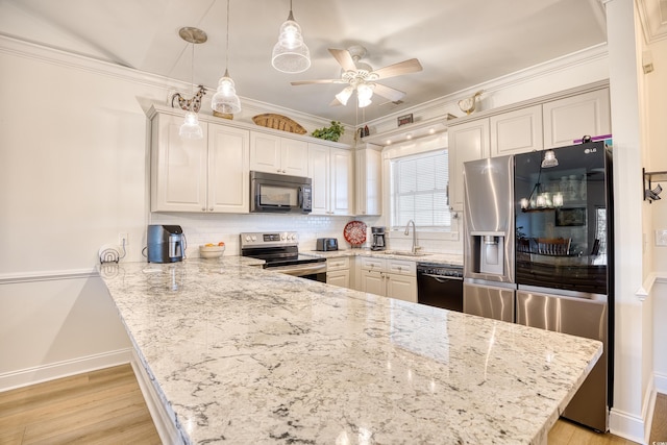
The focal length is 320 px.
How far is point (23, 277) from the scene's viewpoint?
8.26ft

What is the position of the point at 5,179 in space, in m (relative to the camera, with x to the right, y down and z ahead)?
(-2.52, -0.33, 2.45)

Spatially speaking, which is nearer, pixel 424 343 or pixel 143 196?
pixel 424 343

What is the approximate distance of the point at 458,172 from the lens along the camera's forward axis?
126 inches

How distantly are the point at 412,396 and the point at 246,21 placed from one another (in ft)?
8.41

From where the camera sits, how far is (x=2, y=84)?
245 centimetres

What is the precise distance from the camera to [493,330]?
3.18ft

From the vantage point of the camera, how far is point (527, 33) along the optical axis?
8.12 feet

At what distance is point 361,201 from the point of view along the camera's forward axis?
427cm

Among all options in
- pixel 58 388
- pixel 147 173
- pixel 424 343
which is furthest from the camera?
pixel 147 173

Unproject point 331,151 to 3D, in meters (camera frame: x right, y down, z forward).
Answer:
(-0.02, -0.91, 4.10)

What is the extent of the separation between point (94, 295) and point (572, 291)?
3690 mm

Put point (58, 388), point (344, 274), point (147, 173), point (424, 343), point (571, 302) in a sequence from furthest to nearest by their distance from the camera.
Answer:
point (344, 274) → point (147, 173) → point (58, 388) → point (571, 302) → point (424, 343)

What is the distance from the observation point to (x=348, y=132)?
15.5 feet

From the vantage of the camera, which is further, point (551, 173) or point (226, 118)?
point (226, 118)

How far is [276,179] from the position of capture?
350cm

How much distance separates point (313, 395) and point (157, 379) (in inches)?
12.9

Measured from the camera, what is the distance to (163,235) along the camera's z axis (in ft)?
8.99

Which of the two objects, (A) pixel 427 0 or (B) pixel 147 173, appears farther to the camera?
(B) pixel 147 173

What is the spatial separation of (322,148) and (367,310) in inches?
122

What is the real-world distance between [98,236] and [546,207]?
11.6ft

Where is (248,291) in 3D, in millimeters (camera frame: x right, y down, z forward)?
(-403, 326, 1514)

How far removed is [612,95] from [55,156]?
13.2ft
